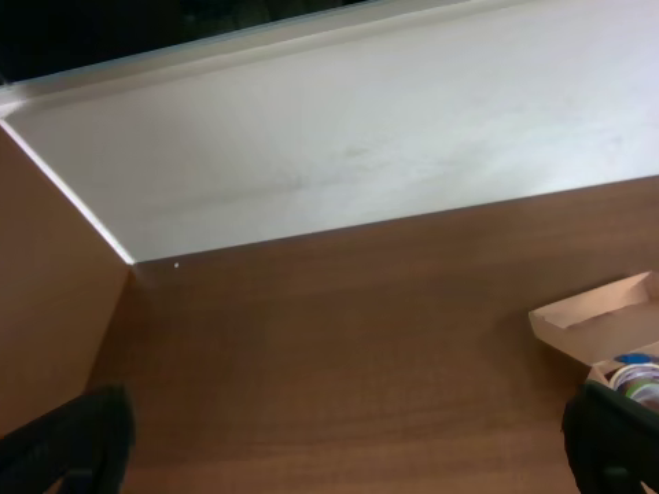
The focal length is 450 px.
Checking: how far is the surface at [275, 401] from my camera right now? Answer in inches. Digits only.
26.7
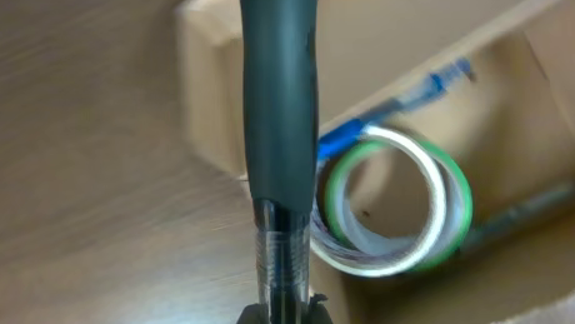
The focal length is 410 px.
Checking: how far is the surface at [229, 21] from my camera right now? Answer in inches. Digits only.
11.7
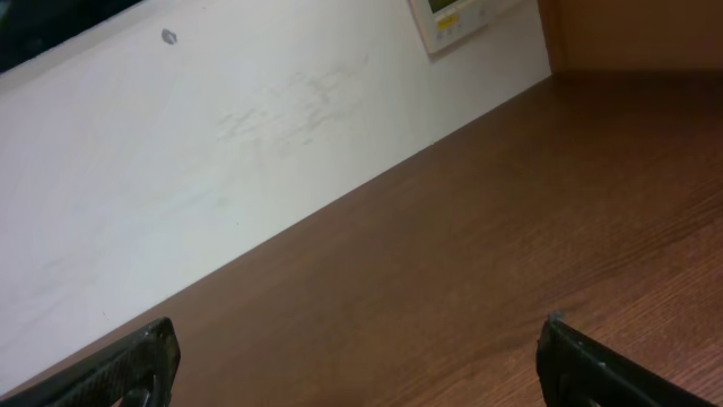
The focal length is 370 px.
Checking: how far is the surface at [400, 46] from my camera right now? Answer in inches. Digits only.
23.5
